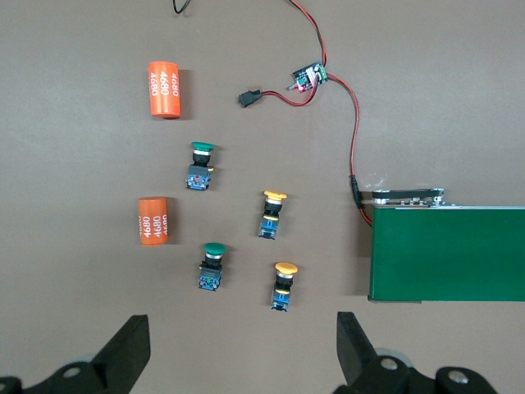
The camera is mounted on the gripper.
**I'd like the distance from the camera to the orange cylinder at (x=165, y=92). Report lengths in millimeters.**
498

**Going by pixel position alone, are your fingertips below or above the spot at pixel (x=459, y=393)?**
above

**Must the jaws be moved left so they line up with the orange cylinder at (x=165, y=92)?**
yep

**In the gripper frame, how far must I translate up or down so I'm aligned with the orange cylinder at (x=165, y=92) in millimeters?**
up by 202

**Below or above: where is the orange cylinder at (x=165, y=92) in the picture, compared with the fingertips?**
above

